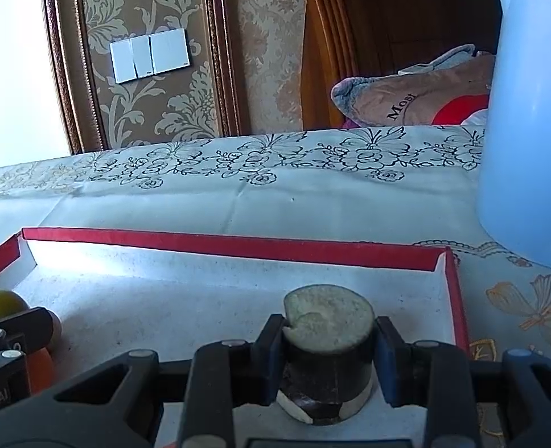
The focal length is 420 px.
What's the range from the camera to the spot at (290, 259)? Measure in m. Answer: About 0.24 m from the camera.
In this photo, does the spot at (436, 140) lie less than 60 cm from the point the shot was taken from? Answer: Yes.
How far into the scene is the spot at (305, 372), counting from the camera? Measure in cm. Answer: 13 cm from the camera.
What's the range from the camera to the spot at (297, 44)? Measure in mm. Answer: It's roughly 1117 mm from the lens.
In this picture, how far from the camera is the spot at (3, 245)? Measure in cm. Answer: It's about 28 cm away.
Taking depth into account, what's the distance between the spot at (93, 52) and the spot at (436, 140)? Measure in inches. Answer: Looks like 27 in.
